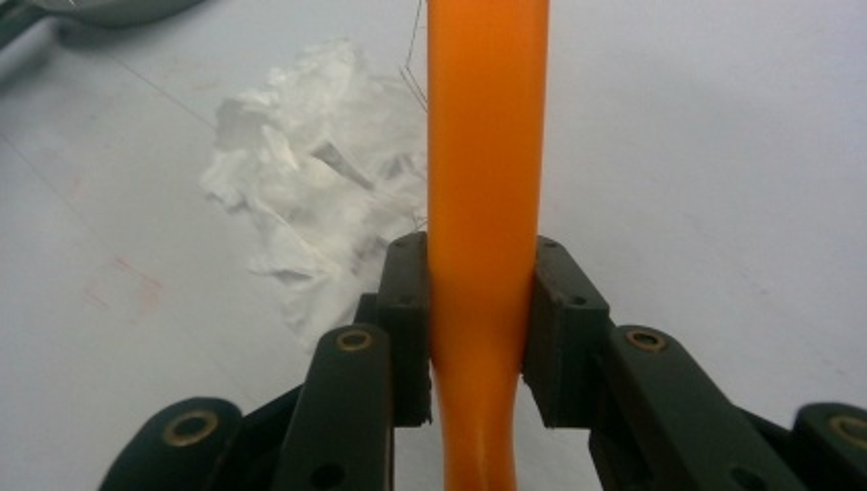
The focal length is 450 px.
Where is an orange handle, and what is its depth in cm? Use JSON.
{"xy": [483, 205], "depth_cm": 8.3}
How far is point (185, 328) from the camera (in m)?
0.220
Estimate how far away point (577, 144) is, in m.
0.217
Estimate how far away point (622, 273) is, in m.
0.188
